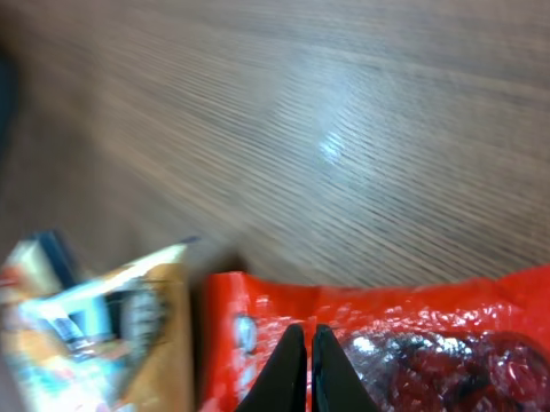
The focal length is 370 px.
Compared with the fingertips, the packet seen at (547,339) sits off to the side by 2.5 inches to the right.
